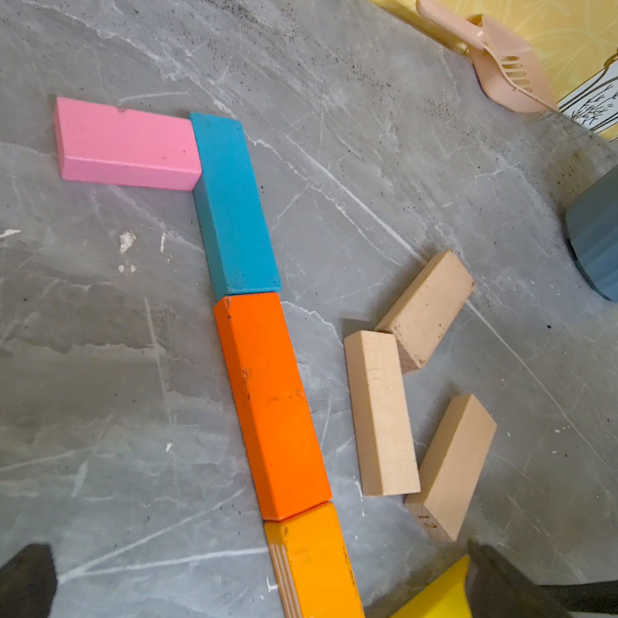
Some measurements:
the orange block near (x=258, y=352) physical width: 3.1 cm
